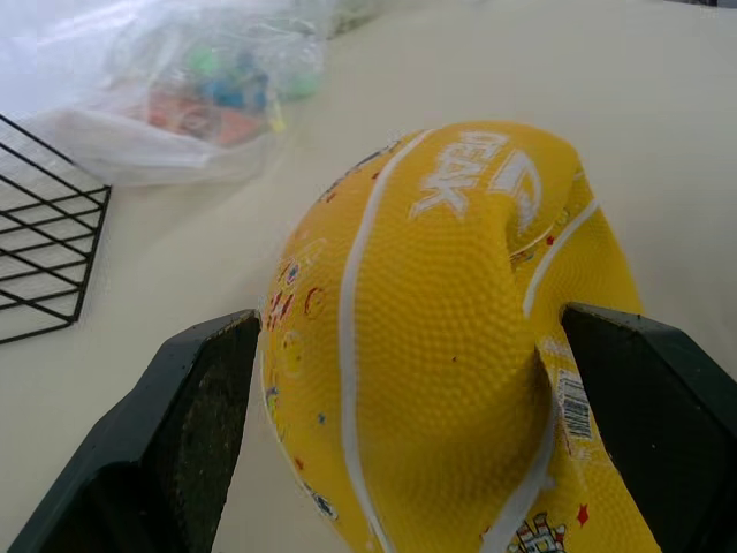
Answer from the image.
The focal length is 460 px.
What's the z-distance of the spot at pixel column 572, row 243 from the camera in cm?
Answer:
12.6 cm
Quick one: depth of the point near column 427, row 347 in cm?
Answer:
8.6 cm
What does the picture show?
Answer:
A yellow fabric-like item with white stripes and printed designs sits between two dark gripper fingers over a pale surface, with a black wire mesh object and a clear plastic bag of colourful items behind it.
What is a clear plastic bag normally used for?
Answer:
Holding or carrying things.
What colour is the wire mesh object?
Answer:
The wire mesh object is black.
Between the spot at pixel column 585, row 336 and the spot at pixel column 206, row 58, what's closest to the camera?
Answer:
The spot at pixel column 585, row 336
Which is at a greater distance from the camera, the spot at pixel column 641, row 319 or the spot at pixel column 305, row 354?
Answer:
The spot at pixel column 305, row 354
